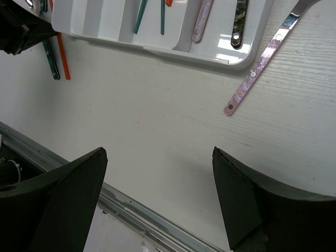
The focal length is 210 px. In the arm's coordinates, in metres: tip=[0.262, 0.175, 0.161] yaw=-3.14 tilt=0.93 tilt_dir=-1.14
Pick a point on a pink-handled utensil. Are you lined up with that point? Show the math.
Pink-handled utensil: pixel (258, 73)
Where the gripper would land if lowered straight down: (216, 135)
Gap right in the image: about 0.050 m
Gap up in the image: about 0.077 m
Image right, in the arm's axes = (cos(yaw), sin(yaw)) = (cos(-3.14), sin(-3.14)) = (-1.000, -0.002)
Image up, in the arm's axes = (-sin(yaw), cos(yaw)) = (0.002, -1.000)
Move = gap right * image right + gap up * image up = 0.050 * (-1.000, -0.002) + 0.077 * (0.002, -1.000) = (-0.050, -0.077) m
Target = tip + move = (0.262, 0.175) + (-0.050, -0.077) = (0.212, 0.098) m
Distance to move = sqrt((-0.050)^2 + (-0.077)^2) = 0.092 m
Lined up (within 0.02 m)? 0.092 >= 0.02, so no
